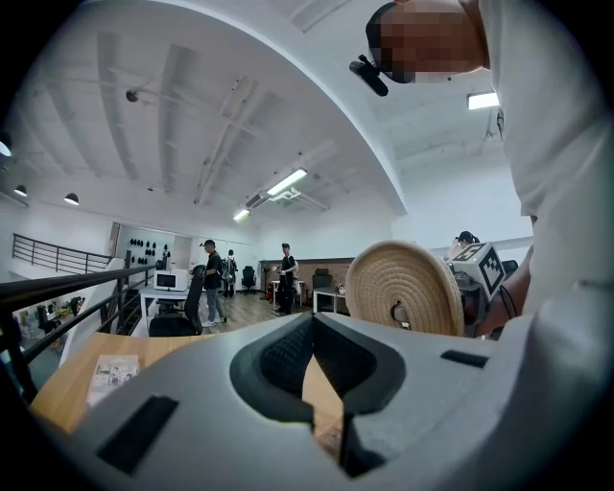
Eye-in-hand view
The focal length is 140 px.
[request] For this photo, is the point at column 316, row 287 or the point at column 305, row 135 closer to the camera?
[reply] The point at column 305, row 135
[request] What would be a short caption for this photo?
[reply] Gripper view of a bright workshop
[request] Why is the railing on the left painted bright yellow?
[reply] The railing on the left is black, not bright yellow.
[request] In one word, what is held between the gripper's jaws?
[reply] Nothing
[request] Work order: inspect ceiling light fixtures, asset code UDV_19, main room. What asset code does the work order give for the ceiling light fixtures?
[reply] The work order gives the asset code UDV_19.
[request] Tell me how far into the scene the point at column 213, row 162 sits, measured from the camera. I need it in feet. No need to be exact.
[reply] About 9 ft
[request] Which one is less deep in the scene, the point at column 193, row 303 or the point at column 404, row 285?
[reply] The point at column 404, row 285
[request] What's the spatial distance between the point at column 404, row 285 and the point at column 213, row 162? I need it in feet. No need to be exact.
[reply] About 13 ft
